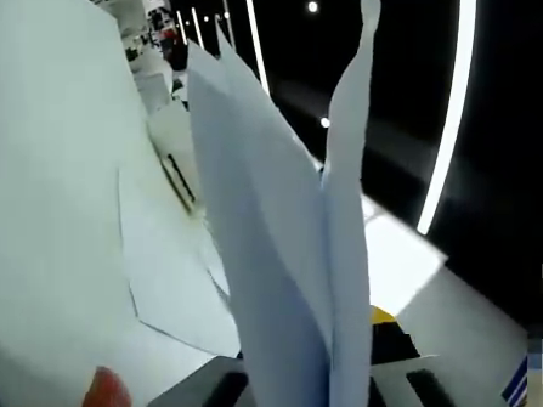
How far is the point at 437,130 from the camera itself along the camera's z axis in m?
2.106

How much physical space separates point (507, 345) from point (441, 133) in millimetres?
2746

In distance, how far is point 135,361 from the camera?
108mm

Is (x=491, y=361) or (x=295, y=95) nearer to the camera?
(x=491, y=361)

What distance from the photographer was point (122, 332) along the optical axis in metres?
0.117

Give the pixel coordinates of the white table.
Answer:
[20,192]

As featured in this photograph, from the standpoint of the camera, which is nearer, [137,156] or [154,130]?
[137,156]

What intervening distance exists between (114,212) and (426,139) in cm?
281.0

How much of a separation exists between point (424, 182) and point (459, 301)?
157.5 cm

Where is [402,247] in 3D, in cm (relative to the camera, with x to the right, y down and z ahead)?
(167.1, 60.0, 297.9)

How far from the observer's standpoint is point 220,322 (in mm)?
365

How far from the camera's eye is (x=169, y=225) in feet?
1.468

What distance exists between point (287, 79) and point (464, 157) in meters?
2.909

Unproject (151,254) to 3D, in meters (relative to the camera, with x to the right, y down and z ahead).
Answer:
(-0.136, 0.058, 0.261)

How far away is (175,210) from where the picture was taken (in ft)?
2.025

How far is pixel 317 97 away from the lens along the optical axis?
3430 mm

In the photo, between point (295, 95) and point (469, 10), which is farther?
point (295, 95)

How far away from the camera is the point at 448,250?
279.5cm
